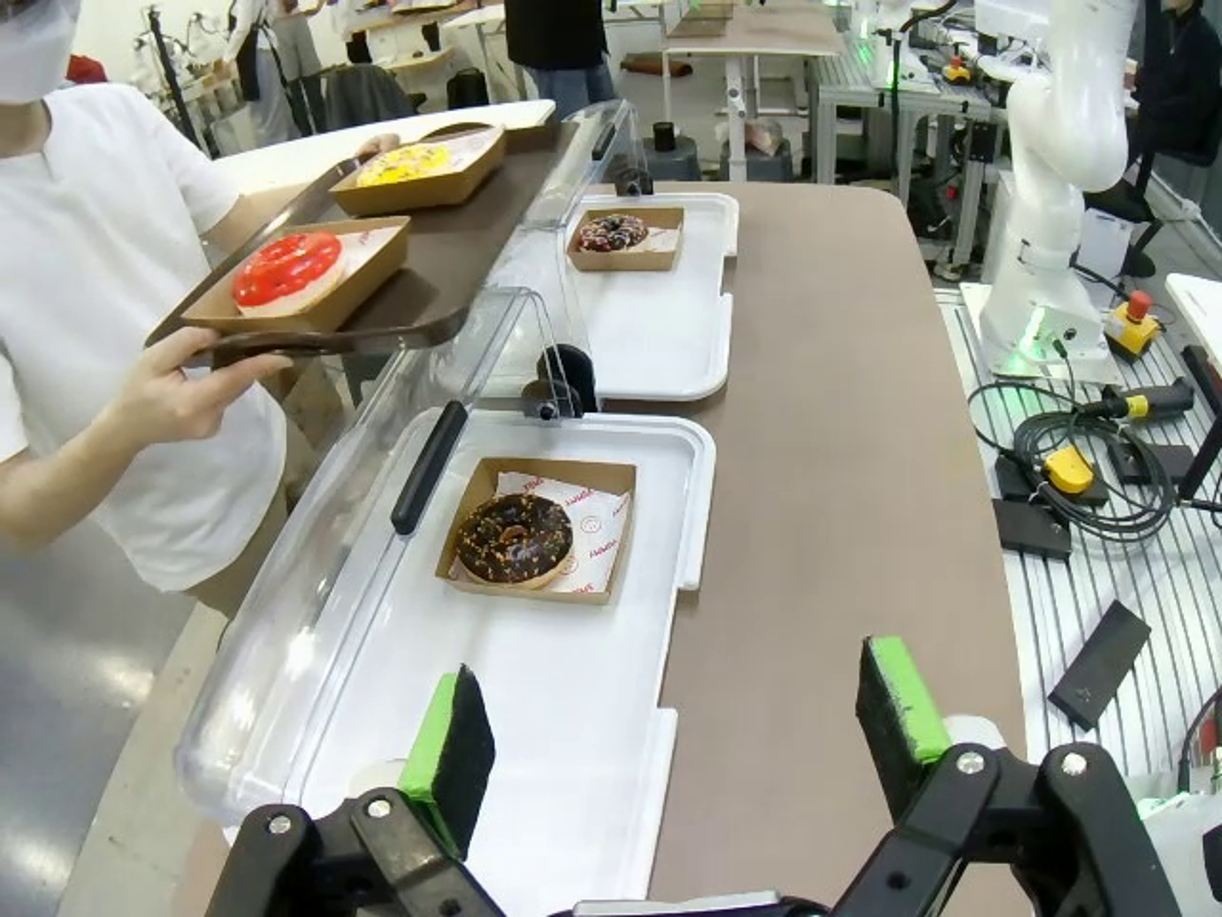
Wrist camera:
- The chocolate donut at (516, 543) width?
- Around 0.092 meters, I'd say.
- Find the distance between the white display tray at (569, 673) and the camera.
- About 0.480 meters from the camera.
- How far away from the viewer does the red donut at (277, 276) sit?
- It's roughly 0.422 meters from the lens.
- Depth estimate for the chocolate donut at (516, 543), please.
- 0.545 meters, roughly.
